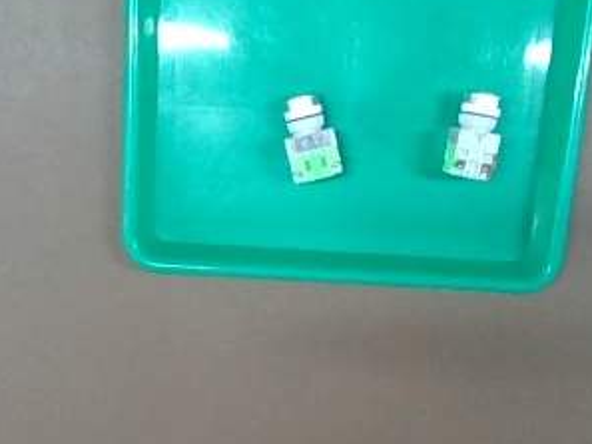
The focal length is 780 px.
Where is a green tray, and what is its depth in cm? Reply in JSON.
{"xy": [387, 34], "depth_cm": 57.5}
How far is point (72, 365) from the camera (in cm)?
63.7
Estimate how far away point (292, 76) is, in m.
0.582
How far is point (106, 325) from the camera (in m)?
0.629
